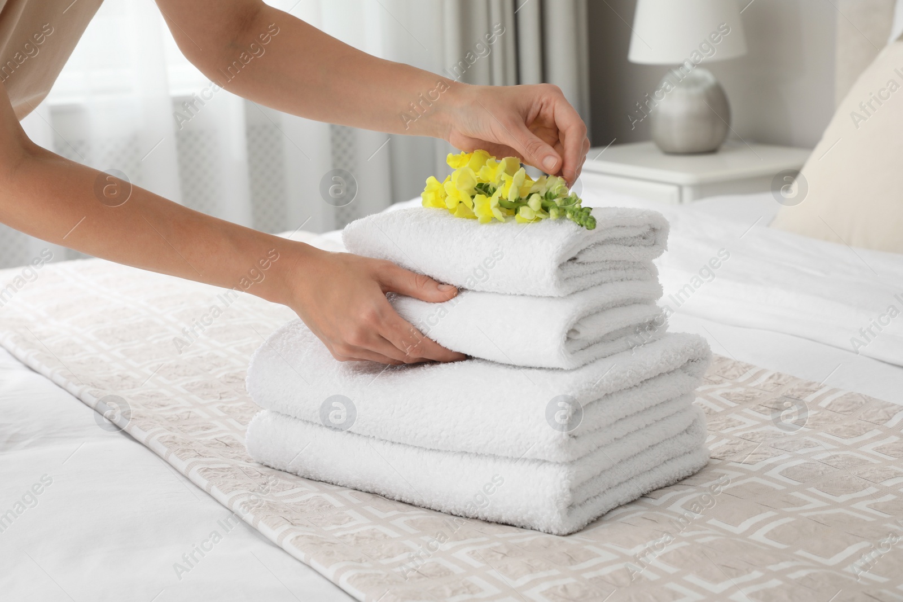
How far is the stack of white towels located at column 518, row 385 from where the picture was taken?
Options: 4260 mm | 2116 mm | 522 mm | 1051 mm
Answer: 1051 mm
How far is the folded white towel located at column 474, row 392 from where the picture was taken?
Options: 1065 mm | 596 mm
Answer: 1065 mm
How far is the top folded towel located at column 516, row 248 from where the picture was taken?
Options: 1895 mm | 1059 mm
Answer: 1059 mm
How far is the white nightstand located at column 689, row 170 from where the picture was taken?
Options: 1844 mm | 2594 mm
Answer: 2594 mm
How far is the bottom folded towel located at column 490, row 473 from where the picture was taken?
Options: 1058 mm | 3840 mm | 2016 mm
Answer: 1058 mm
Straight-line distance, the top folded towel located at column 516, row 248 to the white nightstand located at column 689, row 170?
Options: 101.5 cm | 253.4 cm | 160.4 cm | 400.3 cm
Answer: 160.4 cm
